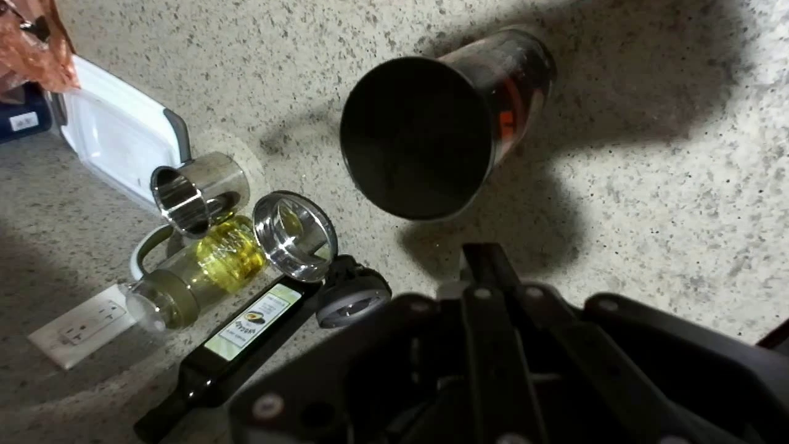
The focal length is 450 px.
Say the dark bottle near x=220, y=364 is blown leftward. Does it drift toward the edge or the middle of the image? Answer: the edge
With pixel x increasing to the right, is the dark bottle near x=220, y=364's x-coordinate minus the image centre's x negative or positive? Answer: negative
